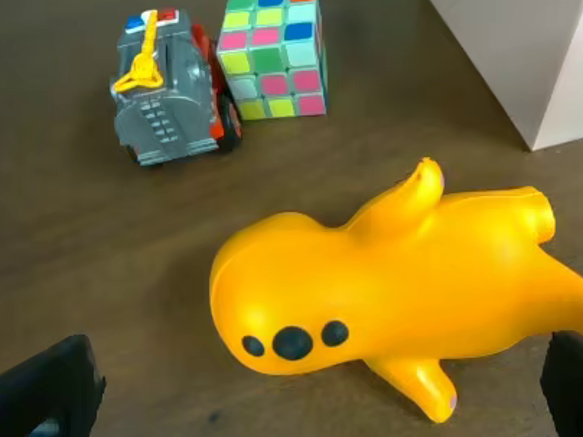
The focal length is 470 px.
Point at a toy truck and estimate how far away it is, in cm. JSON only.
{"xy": [178, 120], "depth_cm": 24.7}
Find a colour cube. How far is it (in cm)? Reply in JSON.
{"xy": [272, 48], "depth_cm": 25.8}
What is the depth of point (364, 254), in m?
0.174
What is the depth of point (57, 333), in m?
0.236
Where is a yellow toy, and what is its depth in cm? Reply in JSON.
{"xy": [419, 286], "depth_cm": 17.1}
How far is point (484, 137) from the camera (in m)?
0.277
